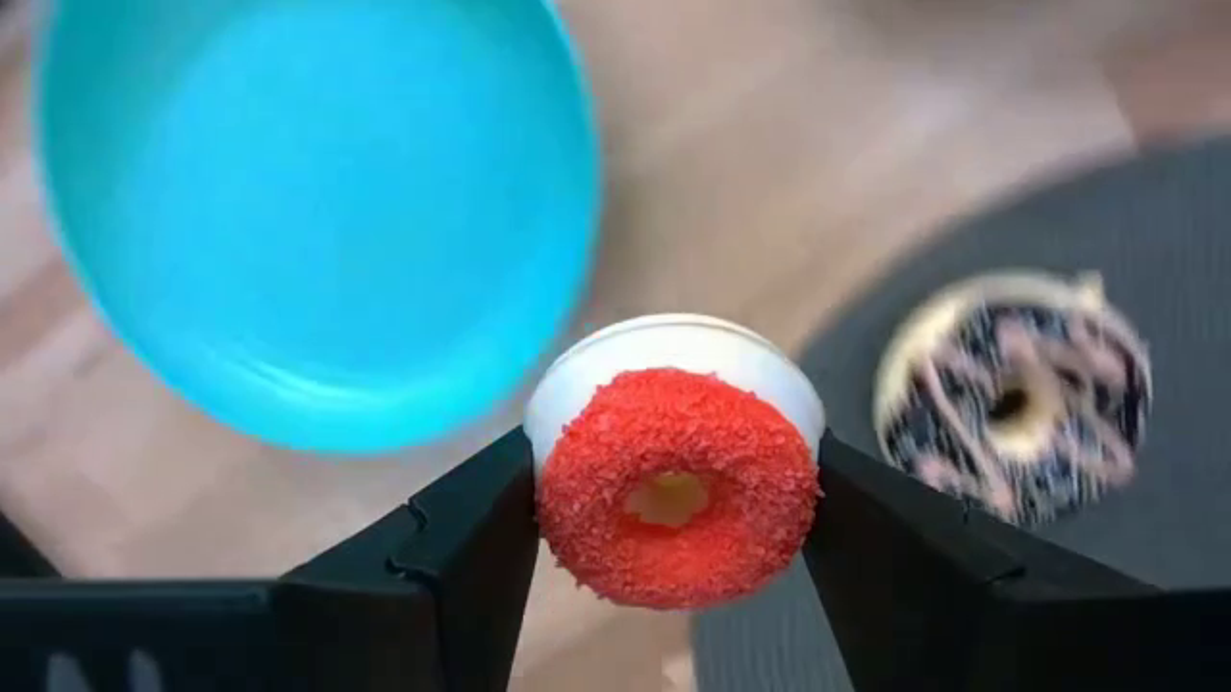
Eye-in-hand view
Prompt: Moving the small red-iced donut so it sits at the teal plate at x=316, y=212: farther from the camera, or closer to the camera?
Response: Farther.

Prompt: Which way across the photo must the small red-iced donut be dragged so that it reaches the teal plate at x=316, y=212? Answer right or left.
Response: Left.

Prompt: I'm curious, is the small red-iced donut narrower than 20 millimetres? Answer yes or no.
Response: No.

